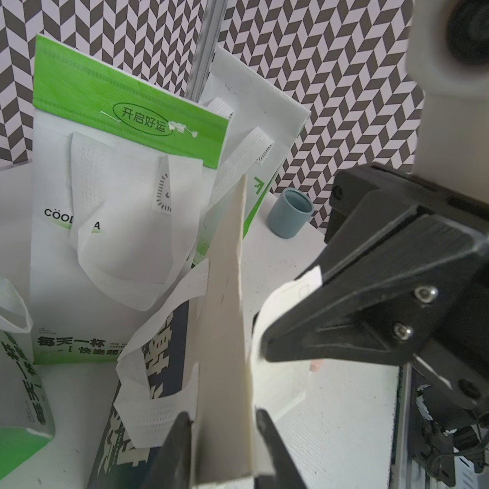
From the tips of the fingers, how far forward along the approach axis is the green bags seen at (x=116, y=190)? approximately 4.7 in
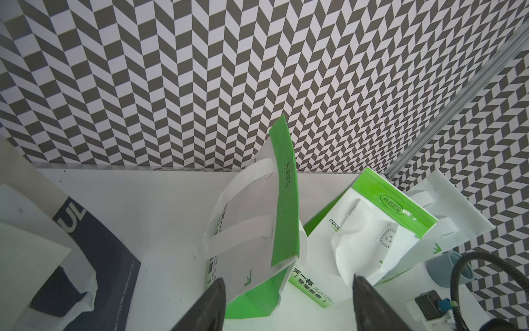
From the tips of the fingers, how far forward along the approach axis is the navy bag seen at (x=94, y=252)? approximately 3.6 in
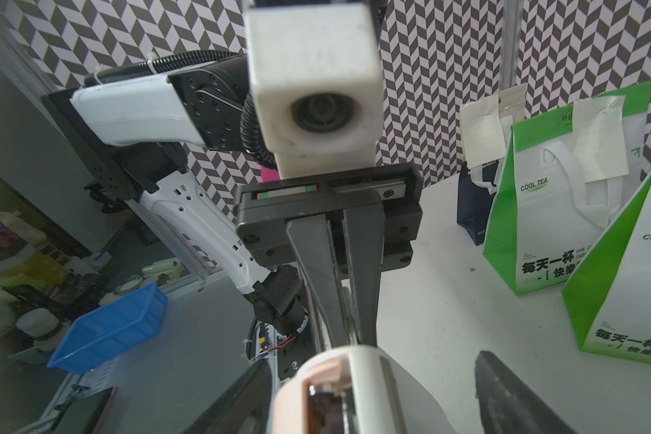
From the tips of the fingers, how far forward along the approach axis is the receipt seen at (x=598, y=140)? approximately 11.2 in
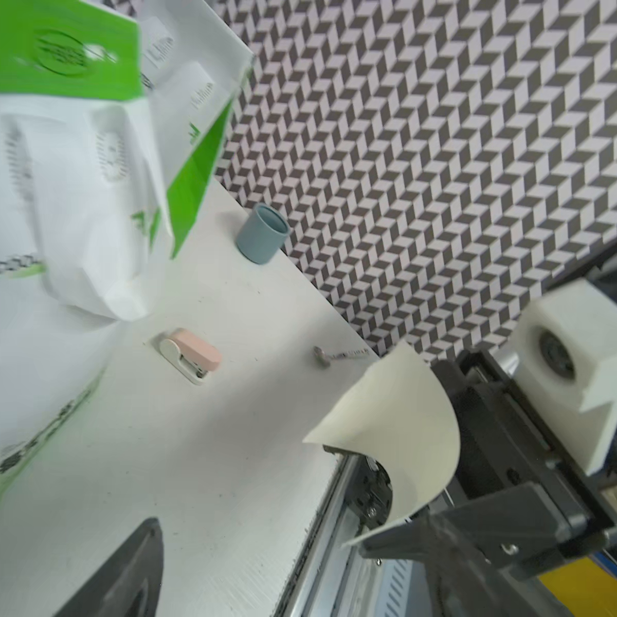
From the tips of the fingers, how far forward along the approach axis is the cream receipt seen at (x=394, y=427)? approximately 2.5 in
